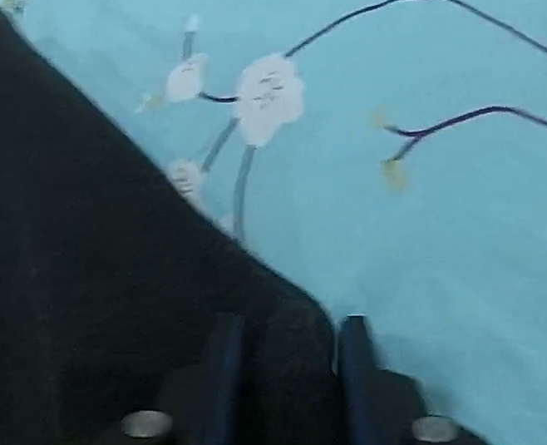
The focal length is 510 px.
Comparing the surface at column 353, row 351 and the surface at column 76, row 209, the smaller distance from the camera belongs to the surface at column 353, row 351.
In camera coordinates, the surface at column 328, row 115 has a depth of 14.4 centimeters.
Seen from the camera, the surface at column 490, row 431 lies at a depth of 10.0 centimeters.
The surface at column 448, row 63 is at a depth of 13.4 centimeters.
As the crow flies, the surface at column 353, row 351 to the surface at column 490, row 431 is 3.7 centimeters.
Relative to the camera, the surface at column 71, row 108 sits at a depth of 16.2 centimeters.
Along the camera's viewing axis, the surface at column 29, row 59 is 17.6 centimeters out.
